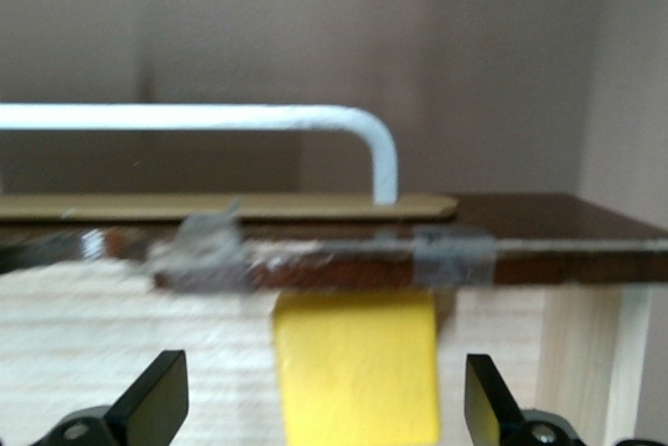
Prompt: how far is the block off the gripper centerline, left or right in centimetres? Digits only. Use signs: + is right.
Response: +1

